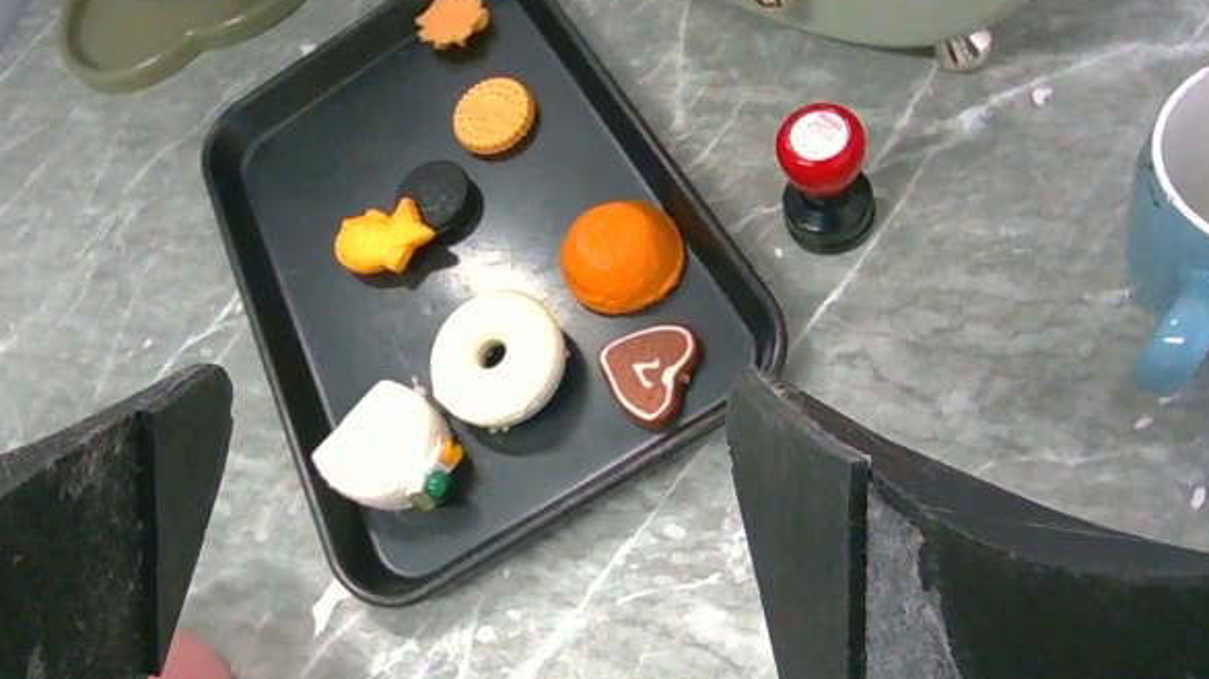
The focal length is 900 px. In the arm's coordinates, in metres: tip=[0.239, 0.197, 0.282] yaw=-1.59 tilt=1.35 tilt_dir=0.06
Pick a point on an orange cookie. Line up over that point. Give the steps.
Orange cookie: at (497, 105)
Where the gripper would land: (724, 596)
Error right in the picture ≈ -0.098 m
Error up in the picture ≈ 0.270 m
Picture right, in the arm's axes = (cos(yaw), sin(yaw)) = (cos(-1.59), sin(-1.59)) = (-0.019, -1.000)
Picture up, in the arm's axes = (-sin(yaw), cos(yaw)) = (1.000, -0.019)
Move = error right * picture right + error up * picture up = -0.098 * (-0.019, -1.000) + 0.270 * (1.000, -0.019) = (0.272, 0.093) m
New position = tip + move = (0.239, 0.197) + (0.272, 0.093) = (0.511, 0.290) m
Length of the move = sqrt(0.272^2 + 0.093^2) = 0.287 m
Lined up to begin with (within 0.02 m)? 0.287 >= 0.02, so no
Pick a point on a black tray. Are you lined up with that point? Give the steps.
Black tray: at (316, 147)
Where the gripper would land: (724, 596)
Error right in the picture ≈ -0.226 m
Error up in the picture ≈ 0.281 m
Picture right, in the arm's axes = (cos(yaw), sin(yaw)) = (cos(-1.59), sin(-1.59)) = (-0.019, -1.000)
Picture up, in the arm's axes = (-sin(yaw), cos(yaw)) = (1.000, -0.019)
Move = error right * picture right + error up * picture up = -0.226 * (-0.019, -1.000) + 0.281 * (1.000, -0.019) = (0.285, 0.221) m
New position = tip + move = (0.239, 0.197) + (0.285, 0.221) = (0.524, 0.418) m
Length of the move = sqrt(0.285^2 + 0.221^2) = 0.361 m
Lined up (within 0.02 m)? 0.361 >= 0.02, so no
